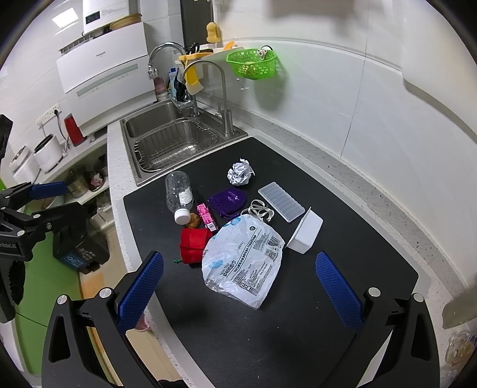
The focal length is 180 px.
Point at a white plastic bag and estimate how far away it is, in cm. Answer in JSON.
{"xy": [242, 258], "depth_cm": 26.2}
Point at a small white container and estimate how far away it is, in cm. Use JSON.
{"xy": [302, 240], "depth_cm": 29.6}
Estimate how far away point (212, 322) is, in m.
0.251
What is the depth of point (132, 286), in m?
0.071
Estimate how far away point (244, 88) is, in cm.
56.9
